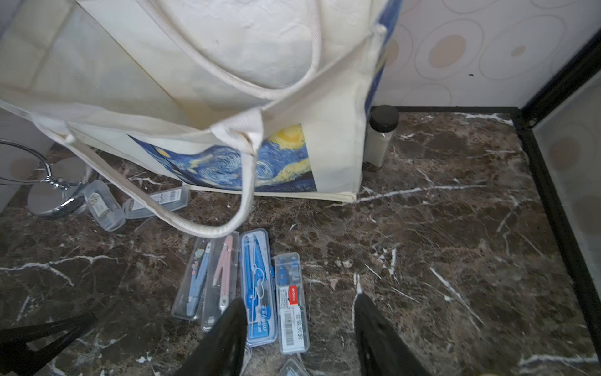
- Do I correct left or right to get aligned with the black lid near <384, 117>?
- Right
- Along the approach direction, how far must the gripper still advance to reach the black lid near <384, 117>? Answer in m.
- Approximately 0.272 meters
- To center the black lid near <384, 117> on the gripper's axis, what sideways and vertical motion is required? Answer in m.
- Right: 0.128 meters, up: 0.032 meters
